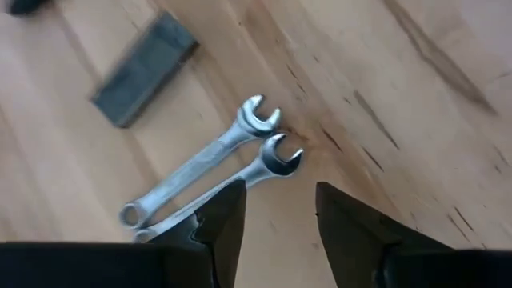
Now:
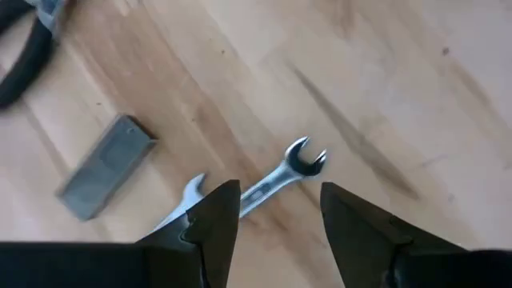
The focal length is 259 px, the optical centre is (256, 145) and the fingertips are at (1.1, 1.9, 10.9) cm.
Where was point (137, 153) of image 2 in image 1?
[175, 59]
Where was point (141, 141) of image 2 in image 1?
[180, 45]
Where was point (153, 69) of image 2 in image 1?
out of view
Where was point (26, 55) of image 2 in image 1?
out of view
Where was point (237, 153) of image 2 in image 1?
[289, 61]
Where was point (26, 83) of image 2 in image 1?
out of view
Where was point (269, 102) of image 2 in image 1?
[328, 2]
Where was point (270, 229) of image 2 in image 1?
[319, 144]
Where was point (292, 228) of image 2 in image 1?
[345, 144]
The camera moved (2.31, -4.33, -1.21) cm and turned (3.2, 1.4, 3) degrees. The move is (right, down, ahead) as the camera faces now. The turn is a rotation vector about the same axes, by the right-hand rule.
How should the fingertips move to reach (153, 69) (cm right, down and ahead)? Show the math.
In image 1: out of view, so can't triangulate
Depth ≈ 16.1 cm
Right of the camera = (x - centre x) * depth / focal length = (153 - 256) * 16.1 / 259 = -6.4 cm
Down from the camera = (y - centre y) * depth / focal length = (69 - 145) * 16.1 / 259 = -4.7 cm
Offset = (right, down, depth) - fingertips = (-6.4, -4.7, 16.1) - (1.1, 1.9, 10.9) = (-7.5, -6.6, 5.2) cm
Between the fingers? no
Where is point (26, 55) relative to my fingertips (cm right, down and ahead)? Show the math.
In image 1: out of view, so can't triangulate
Depth ≈ 16.1 cm
Right of the camera ≈ -14.5 cm
Down from the camera ≈ -5.7 cm
Offset = (right, down, depth) - fingertips = (-14.5, -5.7, 16.1) - (1.1, 1.9, 10.9) = (-15.6, -7.6, 5.2) cm
Between the fingers? no
